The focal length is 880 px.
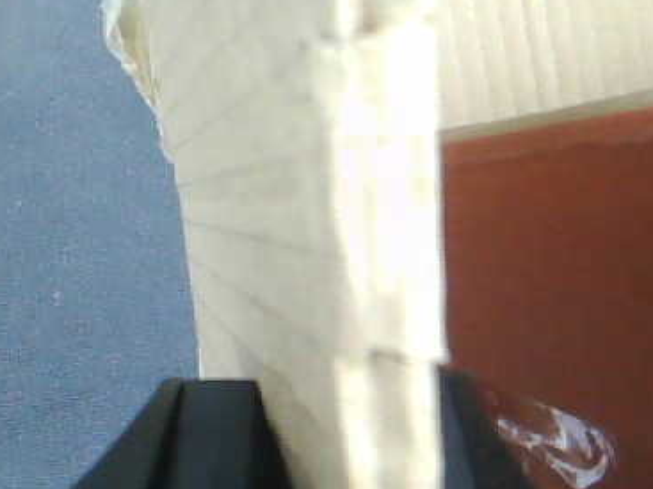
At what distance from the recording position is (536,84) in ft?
0.852

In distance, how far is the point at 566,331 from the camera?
18.6 centimetres

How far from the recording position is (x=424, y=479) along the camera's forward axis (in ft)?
0.244

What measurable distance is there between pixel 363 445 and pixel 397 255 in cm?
1.6

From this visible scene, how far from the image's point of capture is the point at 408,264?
7.4 centimetres

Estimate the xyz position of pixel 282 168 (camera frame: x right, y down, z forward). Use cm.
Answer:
(-0.5, -0.8, 9.2)

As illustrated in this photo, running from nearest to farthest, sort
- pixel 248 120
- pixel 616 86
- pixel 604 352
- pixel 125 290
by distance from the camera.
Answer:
1. pixel 248 120
2. pixel 604 352
3. pixel 616 86
4. pixel 125 290

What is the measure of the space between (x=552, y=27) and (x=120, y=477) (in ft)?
0.714

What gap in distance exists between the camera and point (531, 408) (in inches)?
8.33

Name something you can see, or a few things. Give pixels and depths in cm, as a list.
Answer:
- plain brown corrugated cardboard box [283, 95]: 8.7 cm

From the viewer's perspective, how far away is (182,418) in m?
0.099

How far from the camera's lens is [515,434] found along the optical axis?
224 mm

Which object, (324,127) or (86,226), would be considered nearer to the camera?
(324,127)

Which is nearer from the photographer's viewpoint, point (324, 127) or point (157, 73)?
point (324, 127)

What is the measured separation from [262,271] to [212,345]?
62 mm

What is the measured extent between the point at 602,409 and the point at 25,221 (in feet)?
1.458

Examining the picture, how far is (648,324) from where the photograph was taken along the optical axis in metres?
0.155

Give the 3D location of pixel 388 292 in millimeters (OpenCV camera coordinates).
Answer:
(5, 4, 74)
